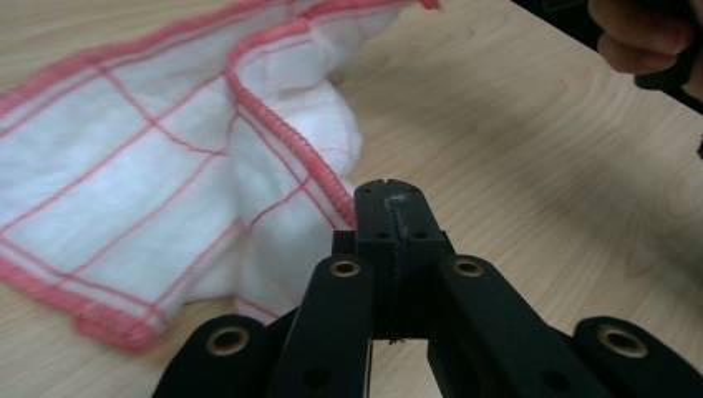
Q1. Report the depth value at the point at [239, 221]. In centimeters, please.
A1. About 16.8 cm

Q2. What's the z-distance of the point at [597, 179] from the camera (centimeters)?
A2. About 24.6 cm

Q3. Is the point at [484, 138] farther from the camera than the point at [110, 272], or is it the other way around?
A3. The point at [484, 138]

